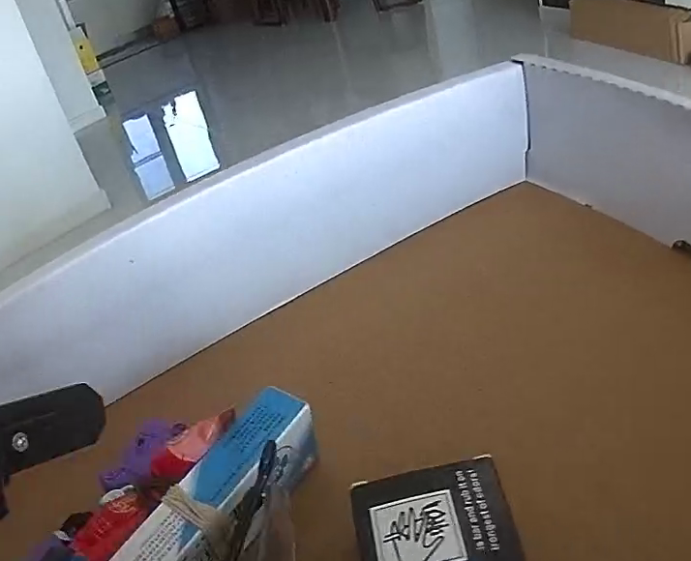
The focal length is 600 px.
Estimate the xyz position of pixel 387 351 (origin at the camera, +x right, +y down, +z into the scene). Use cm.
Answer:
(2.2, 3.6, 30.7)

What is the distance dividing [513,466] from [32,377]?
240mm

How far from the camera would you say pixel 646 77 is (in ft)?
6.961

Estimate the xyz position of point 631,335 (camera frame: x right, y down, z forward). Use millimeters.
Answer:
(150, 22, 287)

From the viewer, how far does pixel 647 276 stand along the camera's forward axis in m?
0.322

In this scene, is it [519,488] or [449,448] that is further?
[449,448]

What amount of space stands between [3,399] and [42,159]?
1.692 meters

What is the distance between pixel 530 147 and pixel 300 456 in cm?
29.6

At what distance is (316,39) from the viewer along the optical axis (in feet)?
11.427

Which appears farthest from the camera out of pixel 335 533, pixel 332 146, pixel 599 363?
pixel 332 146

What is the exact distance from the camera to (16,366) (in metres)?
0.270

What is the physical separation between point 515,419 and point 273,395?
0.109 m

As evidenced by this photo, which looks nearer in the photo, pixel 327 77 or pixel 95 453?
pixel 95 453

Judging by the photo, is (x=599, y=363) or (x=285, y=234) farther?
(x=285, y=234)

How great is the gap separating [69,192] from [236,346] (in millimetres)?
1732

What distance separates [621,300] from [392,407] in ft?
0.481

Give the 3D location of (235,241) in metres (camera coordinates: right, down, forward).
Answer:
(-0.059, -0.022, 0.320)

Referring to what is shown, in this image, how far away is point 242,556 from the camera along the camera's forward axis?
0.184 metres

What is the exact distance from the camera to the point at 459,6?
3630 mm

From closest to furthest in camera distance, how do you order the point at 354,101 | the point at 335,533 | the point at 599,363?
the point at 335,533
the point at 599,363
the point at 354,101

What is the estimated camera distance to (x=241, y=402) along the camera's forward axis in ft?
0.966

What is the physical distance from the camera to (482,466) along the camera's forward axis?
0.195 metres

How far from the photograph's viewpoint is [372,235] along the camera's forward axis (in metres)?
0.373
